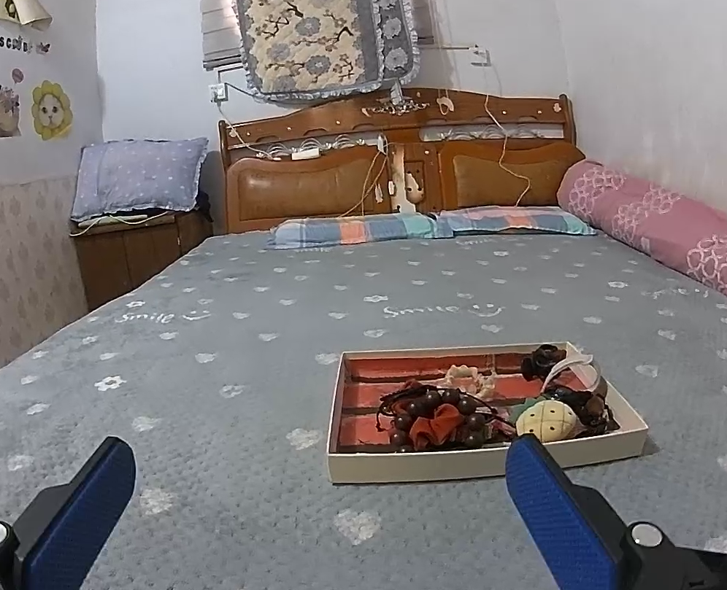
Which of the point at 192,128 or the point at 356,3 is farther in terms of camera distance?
the point at 192,128

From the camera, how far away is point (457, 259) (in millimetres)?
1331

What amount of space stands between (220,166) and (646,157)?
1956 millimetres

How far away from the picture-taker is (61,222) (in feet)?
5.835

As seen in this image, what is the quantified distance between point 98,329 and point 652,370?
1.046m

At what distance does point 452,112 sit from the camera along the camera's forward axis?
6.788 feet

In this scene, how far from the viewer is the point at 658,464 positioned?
0.367 m

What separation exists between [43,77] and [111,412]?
196.8 cm

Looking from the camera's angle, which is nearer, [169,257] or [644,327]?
[644,327]

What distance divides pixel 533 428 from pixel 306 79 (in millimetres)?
1999

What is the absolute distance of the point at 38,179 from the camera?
1.599 m

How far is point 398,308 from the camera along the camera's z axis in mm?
905

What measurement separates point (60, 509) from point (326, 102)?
7.371ft

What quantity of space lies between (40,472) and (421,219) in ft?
5.054

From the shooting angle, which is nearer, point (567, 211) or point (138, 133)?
point (567, 211)

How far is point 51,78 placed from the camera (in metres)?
1.617

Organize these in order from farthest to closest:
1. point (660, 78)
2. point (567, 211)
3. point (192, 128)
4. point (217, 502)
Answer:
point (192, 128), point (567, 211), point (660, 78), point (217, 502)

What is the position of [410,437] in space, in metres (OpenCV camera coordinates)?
(0.048, 0.138, 0.425)

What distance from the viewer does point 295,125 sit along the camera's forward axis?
2.103m

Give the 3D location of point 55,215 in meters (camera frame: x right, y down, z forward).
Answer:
(-1.423, -0.392, 1.732)

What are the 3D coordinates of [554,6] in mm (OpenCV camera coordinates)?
(1067, -1551, 1914)

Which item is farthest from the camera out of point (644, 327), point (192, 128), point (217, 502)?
point (192, 128)

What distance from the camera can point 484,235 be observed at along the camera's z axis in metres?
1.688
